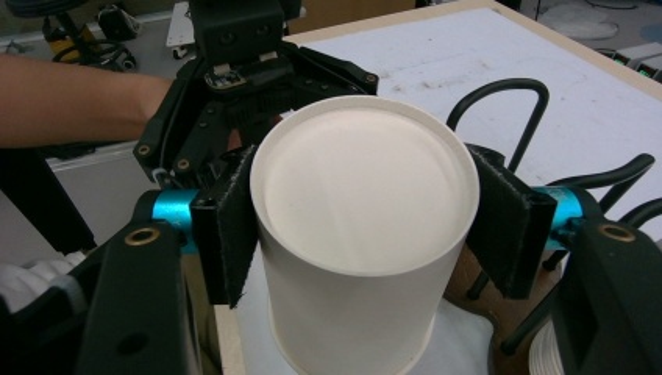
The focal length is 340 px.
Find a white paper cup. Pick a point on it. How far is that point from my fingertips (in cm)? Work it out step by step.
Where the fingertips would meet: pixel (357, 206), depth: about 11.2 cm
White paper cup: pixel (364, 177), depth: about 8.8 cm
Forward = object depth - fingertip depth = 8.8 - 11.2 = -2.4 cm
Right of the fingertips: about 0.0 cm
Down from the fingertips: about -0.9 cm
Distance = sqrt(forward^2 + right^2 + down^2) = sqrt((-2.4)^2 + 0.0^2 + (-0.9)^2) = 2.6 cm
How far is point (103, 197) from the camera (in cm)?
110.5
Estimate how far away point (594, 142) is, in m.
0.349
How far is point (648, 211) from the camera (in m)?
0.128
